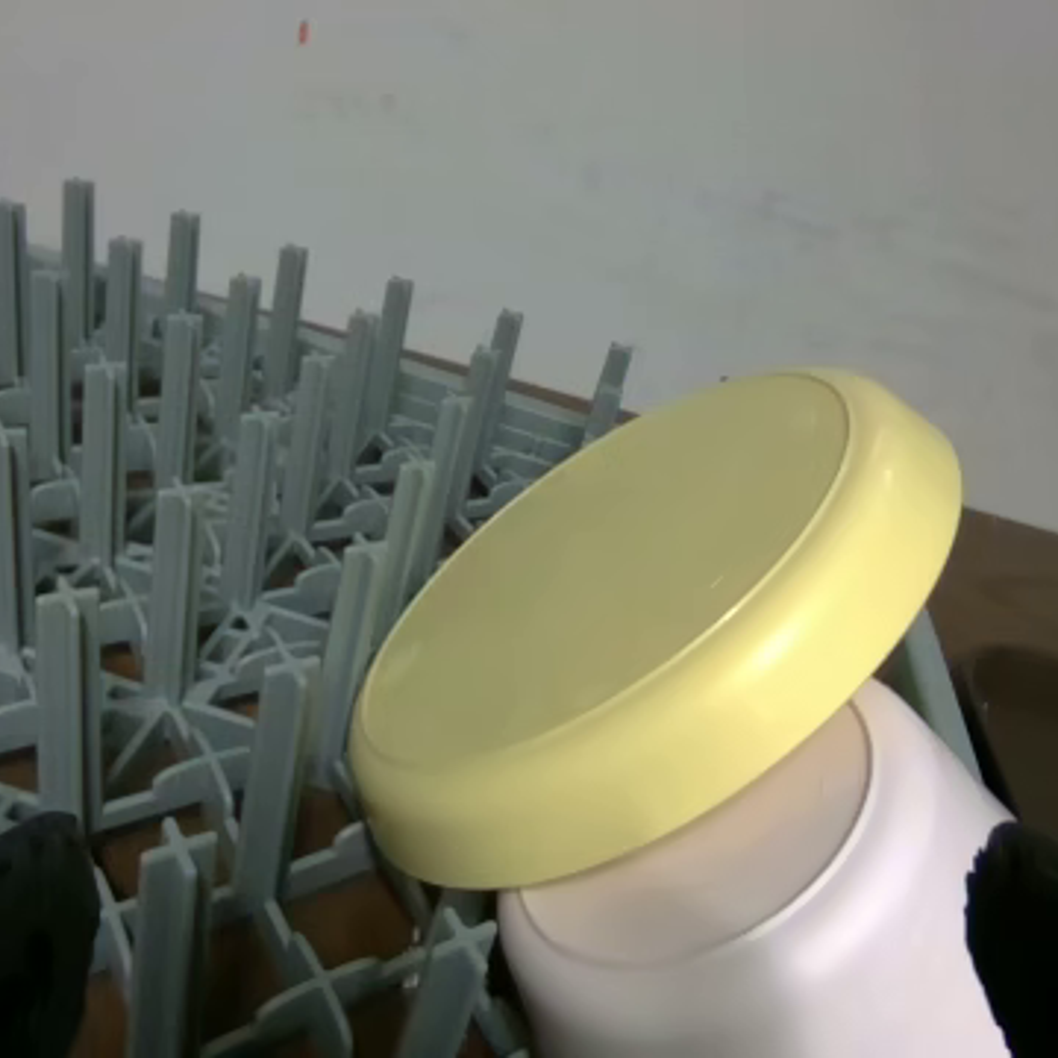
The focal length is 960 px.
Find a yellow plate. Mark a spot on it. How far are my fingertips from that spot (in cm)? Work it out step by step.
Where the fingertips would meet: pixel (526, 868), depth ~ 9.5 cm
Yellow plate: pixel (677, 603), depth ~ 20.3 cm
Forward = object depth - fingertip depth = 20.3 - 9.5 = 10.8 cm
Right of the fingertips ~ 3.1 cm
Down from the fingertips ~ -1.8 cm
Total distance = sqrt(forward**2 + right**2 + down**2) = sqrt(10.8**2 + 3.1**2 + (-1.8)**2) = 11.4 cm
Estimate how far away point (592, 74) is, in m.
0.524
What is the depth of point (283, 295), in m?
0.450
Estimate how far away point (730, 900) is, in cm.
16.9
